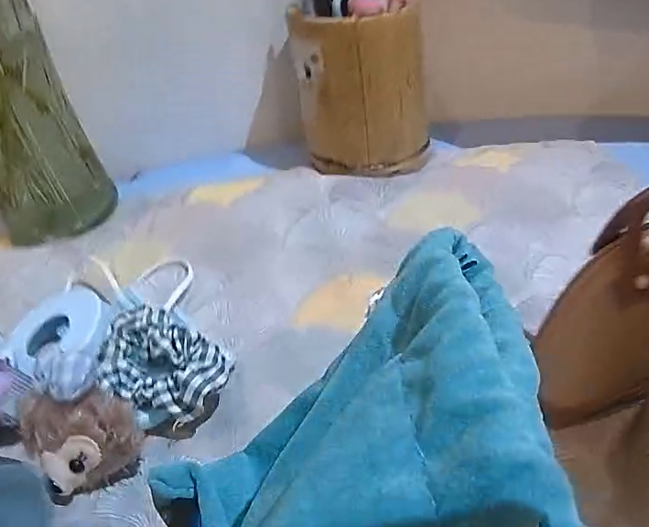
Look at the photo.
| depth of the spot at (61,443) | 19 cm |
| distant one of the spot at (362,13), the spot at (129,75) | The spot at (129,75) |
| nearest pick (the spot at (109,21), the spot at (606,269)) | The spot at (606,269) |
